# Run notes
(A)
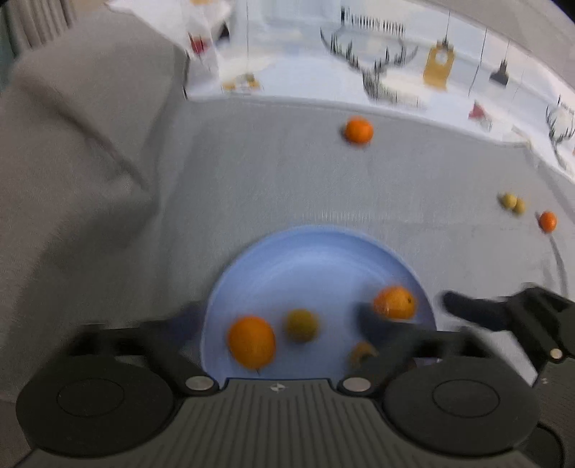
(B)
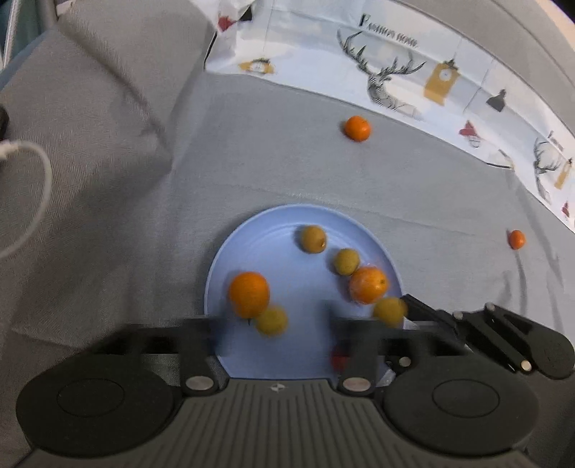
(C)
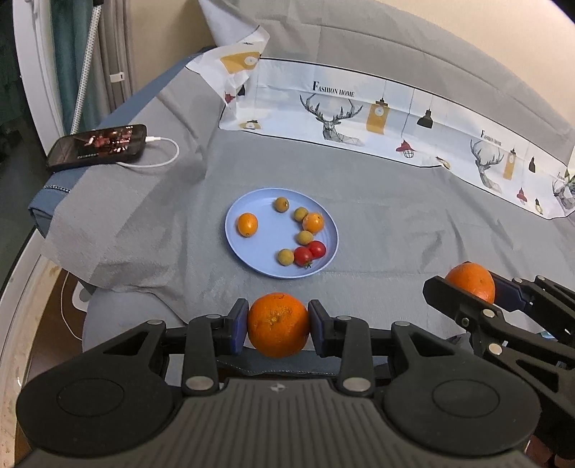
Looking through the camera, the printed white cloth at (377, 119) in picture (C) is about 72.8 centimetres away.
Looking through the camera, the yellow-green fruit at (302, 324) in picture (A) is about 20.1 centimetres away.
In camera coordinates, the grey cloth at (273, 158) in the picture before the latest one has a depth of 31.2 centimetres.
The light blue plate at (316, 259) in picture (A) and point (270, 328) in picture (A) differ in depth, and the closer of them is point (270, 328) in picture (A).
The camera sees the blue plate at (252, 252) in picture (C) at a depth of 43.2 centimetres.
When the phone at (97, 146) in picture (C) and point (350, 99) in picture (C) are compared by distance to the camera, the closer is the phone at (97, 146) in picture (C).
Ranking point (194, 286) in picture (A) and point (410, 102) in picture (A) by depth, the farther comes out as point (410, 102) in picture (A).
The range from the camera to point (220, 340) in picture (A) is 18.9 centimetres.
